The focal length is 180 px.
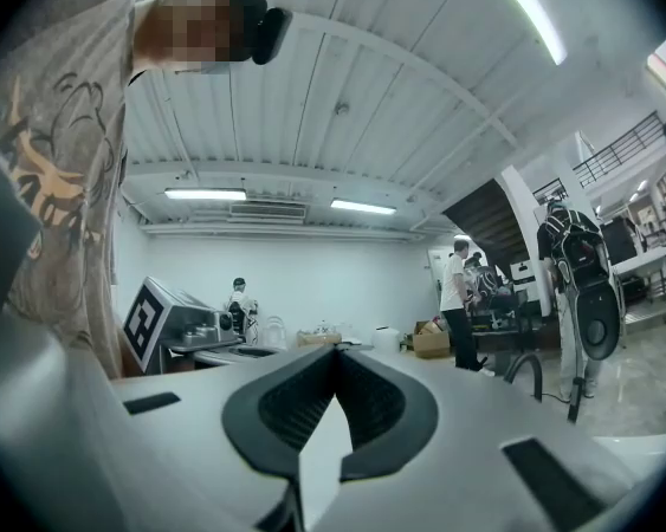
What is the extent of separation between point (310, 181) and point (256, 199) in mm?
937

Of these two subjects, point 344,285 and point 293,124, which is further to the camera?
point 344,285

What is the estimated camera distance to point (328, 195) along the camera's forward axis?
290.5cm

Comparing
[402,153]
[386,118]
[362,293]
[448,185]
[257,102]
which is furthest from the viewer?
[362,293]

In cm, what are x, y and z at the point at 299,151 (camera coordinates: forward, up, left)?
(195.0, 140.8, 41.4)

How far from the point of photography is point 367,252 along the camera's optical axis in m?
4.108

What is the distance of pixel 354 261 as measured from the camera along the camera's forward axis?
394.1cm

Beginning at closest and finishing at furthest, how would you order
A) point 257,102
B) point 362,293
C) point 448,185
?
point 257,102
point 448,185
point 362,293

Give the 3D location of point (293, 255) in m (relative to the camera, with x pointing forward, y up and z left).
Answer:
(3.585, 0.202, 0.795)

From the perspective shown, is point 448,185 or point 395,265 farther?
point 395,265

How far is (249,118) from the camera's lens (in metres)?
1.403

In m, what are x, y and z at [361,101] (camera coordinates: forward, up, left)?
(1.350, 1.622, -0.278)

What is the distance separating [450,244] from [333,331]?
4.654m

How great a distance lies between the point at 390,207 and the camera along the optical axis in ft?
9.333

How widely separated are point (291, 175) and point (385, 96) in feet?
4.676

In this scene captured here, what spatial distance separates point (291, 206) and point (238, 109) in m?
1.695

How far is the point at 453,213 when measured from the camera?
331.3 centimetres

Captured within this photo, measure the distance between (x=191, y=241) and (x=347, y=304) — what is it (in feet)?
11.287

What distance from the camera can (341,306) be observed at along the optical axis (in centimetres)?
358.3

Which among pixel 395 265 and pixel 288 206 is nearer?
pixel 288 206

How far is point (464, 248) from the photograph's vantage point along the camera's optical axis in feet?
6.130

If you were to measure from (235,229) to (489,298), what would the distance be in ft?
13.324

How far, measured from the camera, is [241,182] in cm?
233.0
